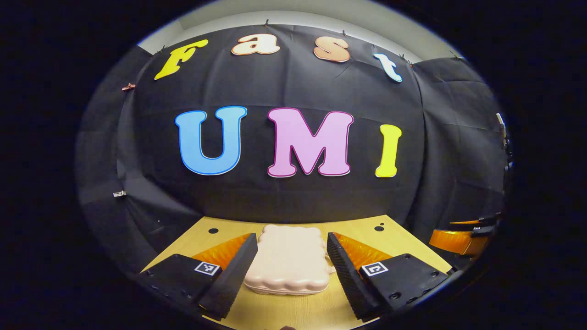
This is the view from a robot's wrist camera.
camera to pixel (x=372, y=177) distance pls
667 millimetres
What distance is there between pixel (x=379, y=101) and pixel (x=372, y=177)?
440 millimetres
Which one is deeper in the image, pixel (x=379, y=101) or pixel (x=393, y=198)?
pixel (x=393, y=198)
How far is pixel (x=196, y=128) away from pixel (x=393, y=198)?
1117 millimetres
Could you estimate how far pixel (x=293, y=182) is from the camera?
640 millimetres
